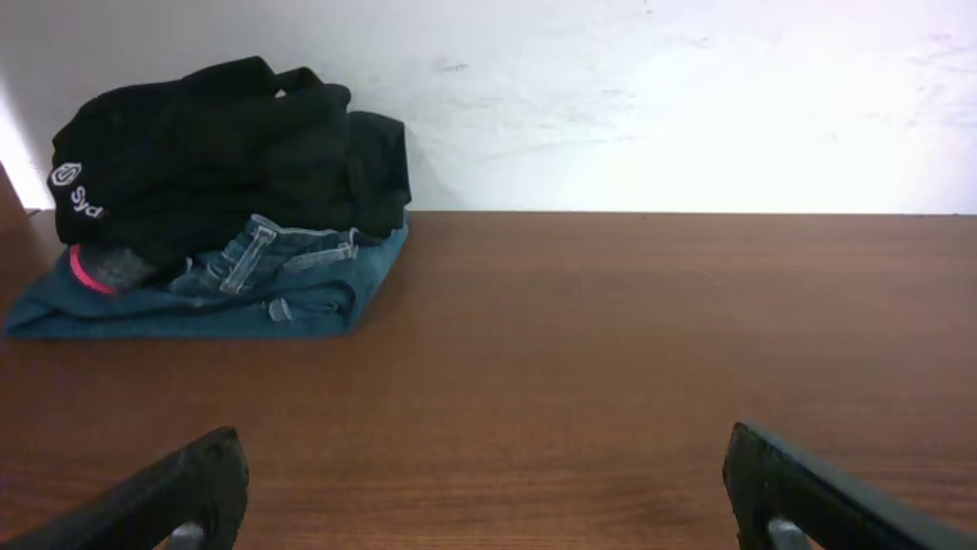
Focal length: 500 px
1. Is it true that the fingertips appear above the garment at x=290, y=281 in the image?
No.
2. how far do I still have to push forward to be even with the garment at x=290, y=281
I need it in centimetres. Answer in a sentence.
Only counting the approach direction, the garment at x=290, y=281 is forward of the fingertip plane by 28.1 centimetres.
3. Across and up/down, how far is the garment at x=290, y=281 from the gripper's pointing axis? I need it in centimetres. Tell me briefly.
Shift 15.8 centimetres left and 10.5 centimetres down.
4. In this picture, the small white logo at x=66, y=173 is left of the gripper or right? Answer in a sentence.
In this image, the small white logo at x=66, y=173 sits on the gripper's left.
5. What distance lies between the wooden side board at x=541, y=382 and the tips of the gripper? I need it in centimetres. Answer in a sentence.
The gap from the gripper tips to the wooden side board at x=541, y=382 is around 27.1 centimetres.
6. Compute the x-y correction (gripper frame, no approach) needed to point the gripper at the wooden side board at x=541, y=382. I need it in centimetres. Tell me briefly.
It's 3.7 centimetres right and 15.5 centimetres down.
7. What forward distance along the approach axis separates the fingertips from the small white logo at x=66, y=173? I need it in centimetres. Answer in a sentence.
Along where the gripper points, the separation between its tips and the small white logo at x=66, y=173 is 27.9 centimetres.
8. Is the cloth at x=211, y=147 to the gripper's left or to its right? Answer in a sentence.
In this image, the cloth at x=211, y=147 sits on the gripper's left.
